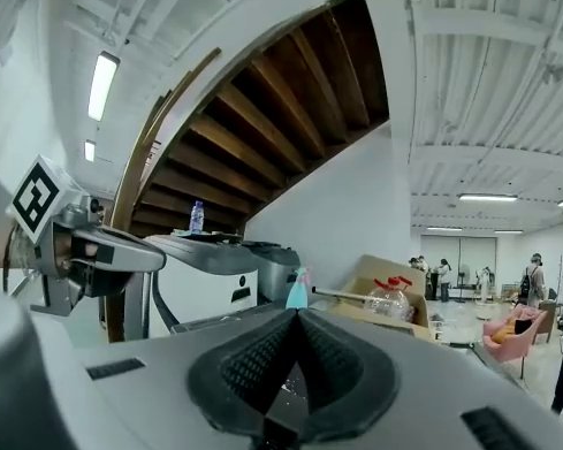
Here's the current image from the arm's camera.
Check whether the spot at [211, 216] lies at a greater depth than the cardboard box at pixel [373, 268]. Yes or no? yes
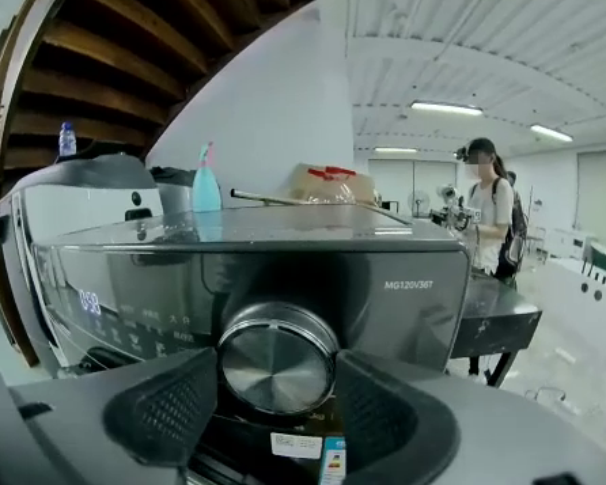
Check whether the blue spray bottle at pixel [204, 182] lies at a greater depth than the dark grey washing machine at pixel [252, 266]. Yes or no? yes
